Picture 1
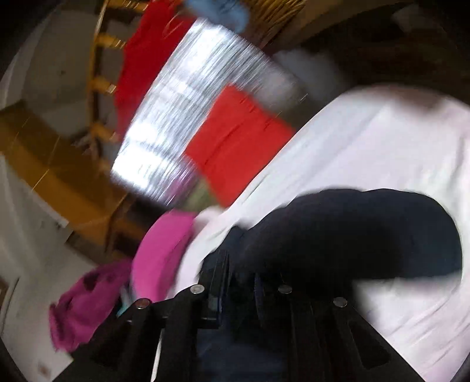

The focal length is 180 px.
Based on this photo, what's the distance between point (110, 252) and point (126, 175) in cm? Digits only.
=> 53.7
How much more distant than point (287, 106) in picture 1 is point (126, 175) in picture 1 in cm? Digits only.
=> 15.7
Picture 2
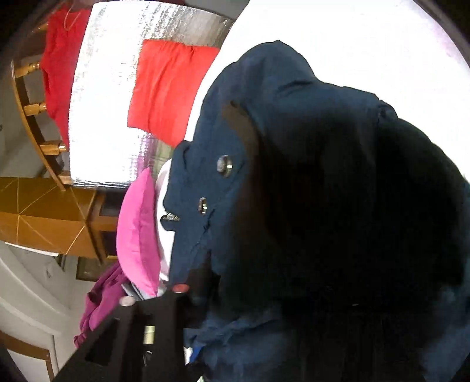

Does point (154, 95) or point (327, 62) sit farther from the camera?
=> point (154, 95)
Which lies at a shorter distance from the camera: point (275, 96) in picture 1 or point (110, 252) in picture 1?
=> point (275, 96) in picture 1
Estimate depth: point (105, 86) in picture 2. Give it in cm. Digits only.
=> 48.3
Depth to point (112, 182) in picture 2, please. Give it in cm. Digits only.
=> 82.1
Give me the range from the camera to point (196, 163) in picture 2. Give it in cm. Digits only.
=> 23.7
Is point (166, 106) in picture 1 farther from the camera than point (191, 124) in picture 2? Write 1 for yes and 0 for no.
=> 1
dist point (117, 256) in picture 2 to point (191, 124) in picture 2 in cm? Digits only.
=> 98.7
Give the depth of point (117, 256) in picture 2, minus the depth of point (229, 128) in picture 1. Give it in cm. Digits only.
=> 28.3
